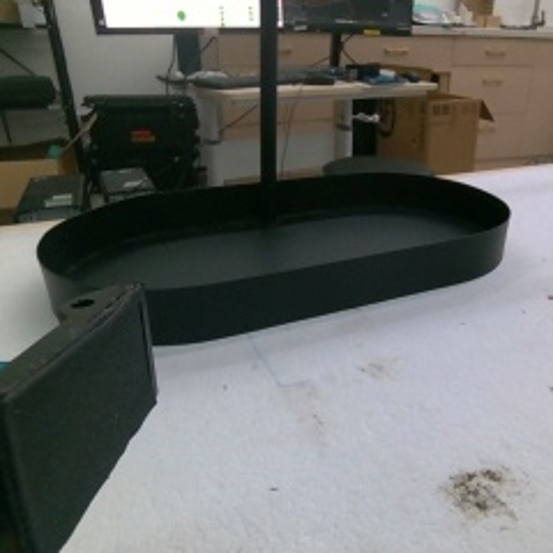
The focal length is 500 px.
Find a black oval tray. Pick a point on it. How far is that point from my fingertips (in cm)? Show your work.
Where the fingertips would meet: at (383, 309), depth ~ 11.4 cm
Black oval tray: at (279, 252), depth ~ 34.2 cm
Forward = object depth - fingertip depth = 34.2 - 11.4 = 22.8 cm
Right of the fingertips ~ -5.2 cm
Down from the fingertips ~ -2.4 cm
Distance = sqrt(forward**2 + right**2 + down**2) = sqrt(22.8**2 + (-5.2)**2 + (-2.4)**2) = 23.5 cm
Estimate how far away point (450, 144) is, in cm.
246.5
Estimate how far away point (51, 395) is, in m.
0.062
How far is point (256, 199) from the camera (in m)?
0.383
